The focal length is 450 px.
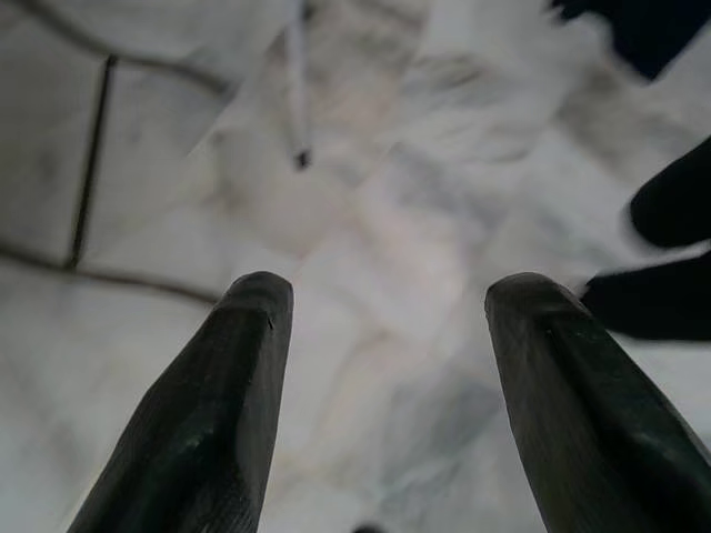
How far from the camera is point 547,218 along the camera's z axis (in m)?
0.843

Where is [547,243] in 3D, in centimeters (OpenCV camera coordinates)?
(34.0, -4.3, 82.6)

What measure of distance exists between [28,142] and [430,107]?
76.4cm

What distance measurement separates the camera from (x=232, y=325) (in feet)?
0.230

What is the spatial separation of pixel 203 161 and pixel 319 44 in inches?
14.16

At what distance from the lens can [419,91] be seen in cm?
92.4

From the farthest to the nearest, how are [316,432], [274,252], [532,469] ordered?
[274,252] → [316,432] → [532,469]

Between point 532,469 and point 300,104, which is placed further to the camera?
point 300,104

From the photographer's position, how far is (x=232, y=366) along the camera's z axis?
0.062 meters

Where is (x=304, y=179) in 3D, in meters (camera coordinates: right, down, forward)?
(-0.104, -0.163, 0.837)

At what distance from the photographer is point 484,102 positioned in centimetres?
92.9

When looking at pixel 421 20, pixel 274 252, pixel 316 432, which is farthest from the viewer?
pixel 421 20

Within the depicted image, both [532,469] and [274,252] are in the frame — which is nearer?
[532,469]

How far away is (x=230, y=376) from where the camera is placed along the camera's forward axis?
6.1cm

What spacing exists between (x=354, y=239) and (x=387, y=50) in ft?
1.467

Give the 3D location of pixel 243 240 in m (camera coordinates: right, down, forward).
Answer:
(-0.206, -0.047, 0.797)

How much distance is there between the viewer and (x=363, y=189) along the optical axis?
32.96 inches

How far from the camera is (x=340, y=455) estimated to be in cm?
64.4

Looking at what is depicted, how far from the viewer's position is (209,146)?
84.5 cm

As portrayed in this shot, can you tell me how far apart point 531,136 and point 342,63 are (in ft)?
1.355

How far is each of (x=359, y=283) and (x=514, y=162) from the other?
1.295 feet

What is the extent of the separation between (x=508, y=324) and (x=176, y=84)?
958 mm

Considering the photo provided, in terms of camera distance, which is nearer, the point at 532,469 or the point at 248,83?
the point at 532,469
